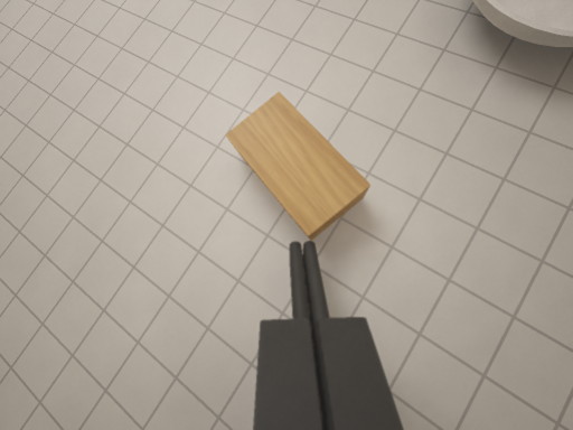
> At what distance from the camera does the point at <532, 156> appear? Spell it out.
one hundred twenty millimetres
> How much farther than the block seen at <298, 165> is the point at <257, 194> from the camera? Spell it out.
twenty-four millimetres
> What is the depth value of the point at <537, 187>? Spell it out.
one hundred sixteen millimetres
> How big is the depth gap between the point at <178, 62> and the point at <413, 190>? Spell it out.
forty-four millimetres
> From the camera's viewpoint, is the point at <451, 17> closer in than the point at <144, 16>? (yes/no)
yes
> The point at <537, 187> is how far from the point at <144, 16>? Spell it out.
two hundred eighty millimetres
